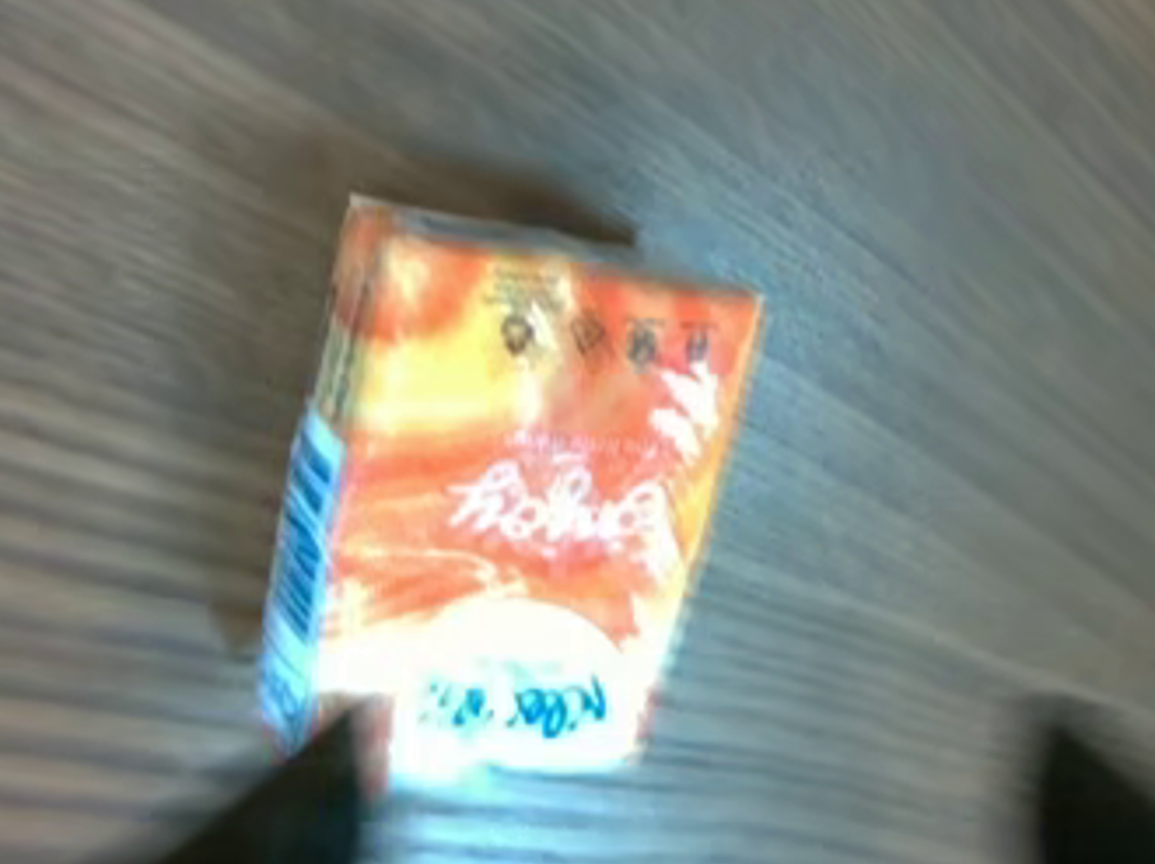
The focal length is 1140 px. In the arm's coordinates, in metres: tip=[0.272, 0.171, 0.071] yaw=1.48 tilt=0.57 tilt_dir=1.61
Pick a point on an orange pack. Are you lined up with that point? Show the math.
Orange pack: pixel (519, 421)
Where the gripper would land: (462, 487)
Offset right in the picture ~ 0.008 m
Offset up in the picture ~ 0.007 m
Picture right, in the arm's axes = (cos(yaw), sin(yaw)) = (cos(1.48), sin(1.48)) = (0.091, 0.996)
Picture up, in the arm's axes = (-sin(yaw), cos(yaw)) = (-0.996, 0.091)
Move = offset right * picture right + offset up * picture up = 0.008 * (0.091, 0.996) + 0.007 * (-0.996, 0.091) = (-0.006, 0.009) m
New position = tip + move = (0.272, 0.171) + (-0.006, 0.009) = (0.266, 0.180) m
Length of the move = sqrt((-0.006)**2 + 0.009**2) = 0.011 m
Lined up (within 0.02 m)? 0.011 < 0.02, so yes
